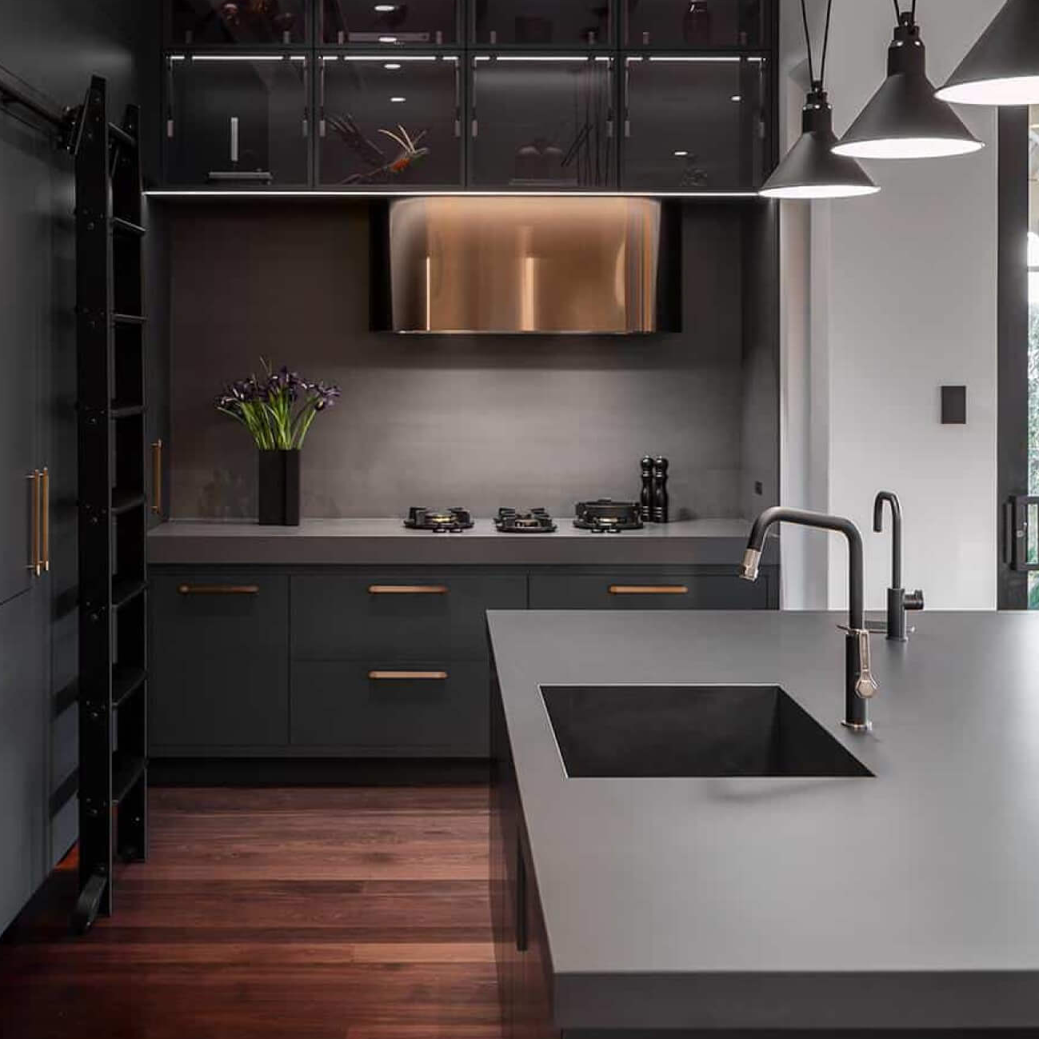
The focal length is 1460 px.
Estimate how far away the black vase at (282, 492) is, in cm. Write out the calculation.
Endpoints: (279, 449), (279, 526)
True size ≈ 27.1 cm
Size in the image = 526 − 449 = 77 px
Distance from the camera = focal length × true size ÷ size in the image = 1460 × 27.1 ÷ 77 = 513.8 cm
